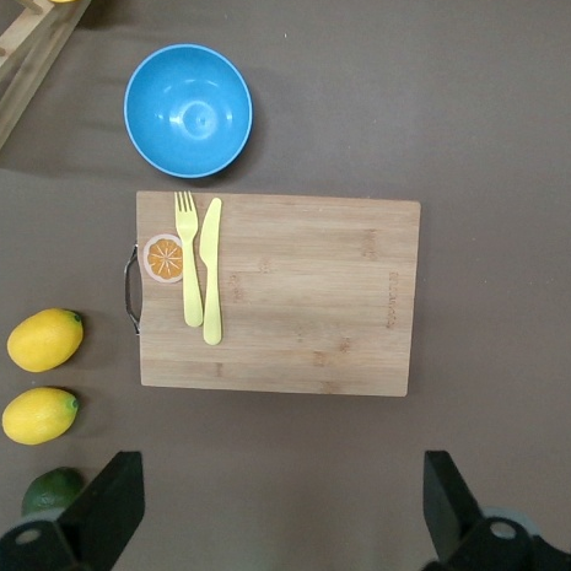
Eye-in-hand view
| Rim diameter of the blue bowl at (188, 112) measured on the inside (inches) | 4.9 |
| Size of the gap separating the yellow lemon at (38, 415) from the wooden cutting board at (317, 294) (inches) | 3.1 |
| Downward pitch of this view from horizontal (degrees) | 80 |
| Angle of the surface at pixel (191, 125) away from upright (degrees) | 83 |
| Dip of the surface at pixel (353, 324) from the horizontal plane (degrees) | 0 |
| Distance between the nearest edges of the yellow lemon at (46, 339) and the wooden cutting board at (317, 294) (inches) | 2.5 |
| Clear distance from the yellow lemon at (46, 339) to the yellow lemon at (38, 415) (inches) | 1.2 |
